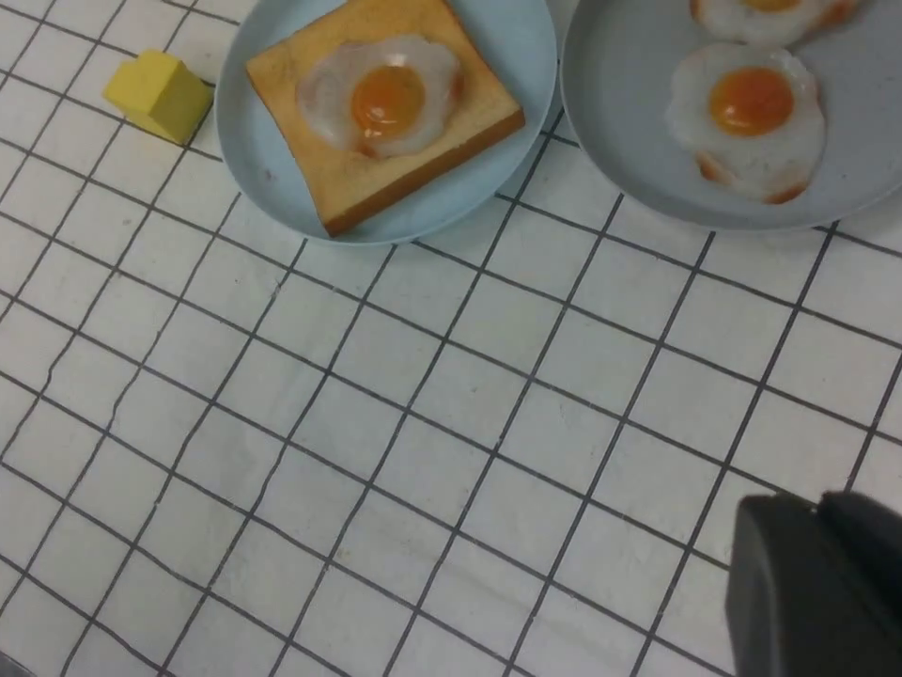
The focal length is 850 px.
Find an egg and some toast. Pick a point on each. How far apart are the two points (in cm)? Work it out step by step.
Egg: pixel (743, 111), depth ≈ 41.0 cm
Toast: pixel (359, 184), depth ≈ 43.6 cm
Offset in the image plane ≈ 19.0 cm
Depth offset = 43.6 - 41.0 = 2.6 cm
Straight-line distance = sqrt(offset in the image plane^2 + depth offset^2) = sqrt(19.0^2 + 2.6^2) = 19.2 cm
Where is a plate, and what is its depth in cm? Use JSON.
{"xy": [427, 205], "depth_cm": 44.5}
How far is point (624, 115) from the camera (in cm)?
43.4
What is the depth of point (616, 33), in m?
0.446
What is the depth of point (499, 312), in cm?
42.2
